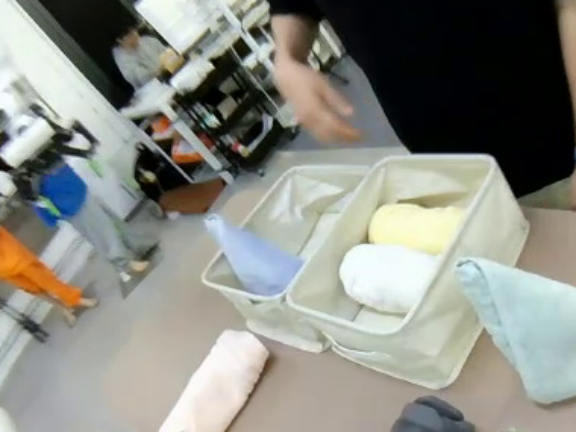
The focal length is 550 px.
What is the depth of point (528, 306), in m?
0.515
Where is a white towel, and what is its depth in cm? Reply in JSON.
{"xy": [217, 391], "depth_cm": 82.7}
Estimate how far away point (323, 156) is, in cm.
306.8
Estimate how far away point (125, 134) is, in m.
4.151
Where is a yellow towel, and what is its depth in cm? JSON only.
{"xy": [408, 225], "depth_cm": 77.7}
